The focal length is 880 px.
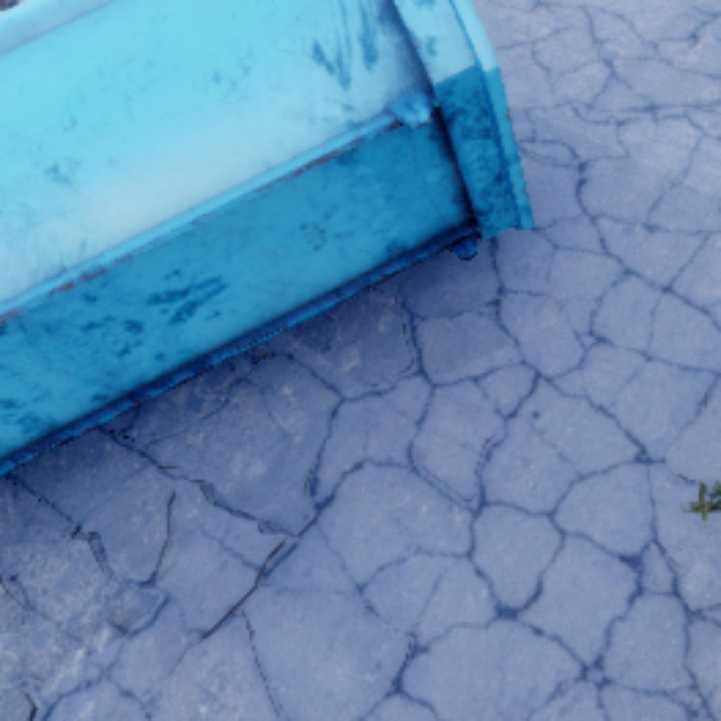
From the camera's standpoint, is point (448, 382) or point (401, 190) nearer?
point (401, 190)

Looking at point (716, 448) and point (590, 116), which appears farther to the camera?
point (590, 116)

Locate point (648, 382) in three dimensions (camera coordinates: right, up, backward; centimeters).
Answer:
(193, -13, -566)

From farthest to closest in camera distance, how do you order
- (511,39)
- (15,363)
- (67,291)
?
1. (511,39)
2. (15,363)
3. (67,291)

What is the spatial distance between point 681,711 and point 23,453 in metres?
4.37

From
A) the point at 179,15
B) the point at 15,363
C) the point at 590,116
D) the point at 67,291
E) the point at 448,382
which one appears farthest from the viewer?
the point at 590,116

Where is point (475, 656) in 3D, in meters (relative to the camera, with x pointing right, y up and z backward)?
(0.71, -1.71, -5.26)

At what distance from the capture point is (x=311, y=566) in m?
5.87

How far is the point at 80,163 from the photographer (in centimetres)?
476

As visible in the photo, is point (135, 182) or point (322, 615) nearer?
point (135, 182)

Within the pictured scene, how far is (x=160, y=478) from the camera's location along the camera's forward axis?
6.53 meters

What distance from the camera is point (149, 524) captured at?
20.9 ft

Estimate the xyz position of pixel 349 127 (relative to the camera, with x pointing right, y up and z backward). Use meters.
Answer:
(-0.04, 1.29, -4.77)

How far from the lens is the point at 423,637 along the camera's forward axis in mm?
5412

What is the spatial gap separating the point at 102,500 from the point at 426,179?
327cm

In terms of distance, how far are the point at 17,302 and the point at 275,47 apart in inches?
75.9

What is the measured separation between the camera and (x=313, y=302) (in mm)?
6001

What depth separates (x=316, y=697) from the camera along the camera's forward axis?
5.43m

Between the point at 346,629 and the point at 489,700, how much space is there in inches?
38.1

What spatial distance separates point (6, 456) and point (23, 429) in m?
0.31

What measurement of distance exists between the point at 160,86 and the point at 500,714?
391 centimetres

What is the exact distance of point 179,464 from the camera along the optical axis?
648 cm

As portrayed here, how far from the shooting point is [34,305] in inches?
195
